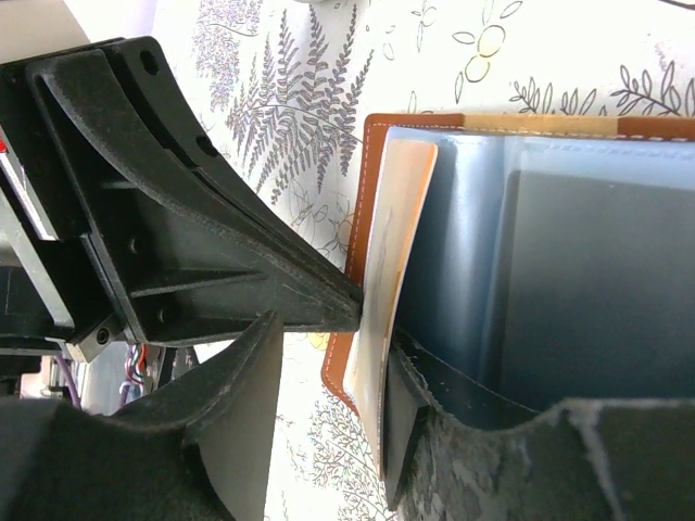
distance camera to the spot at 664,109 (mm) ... 98
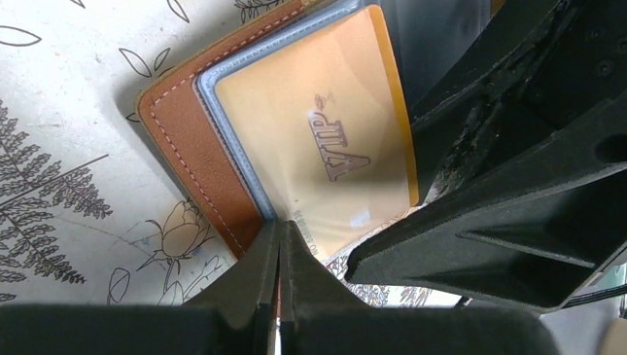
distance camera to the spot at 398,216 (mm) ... 171
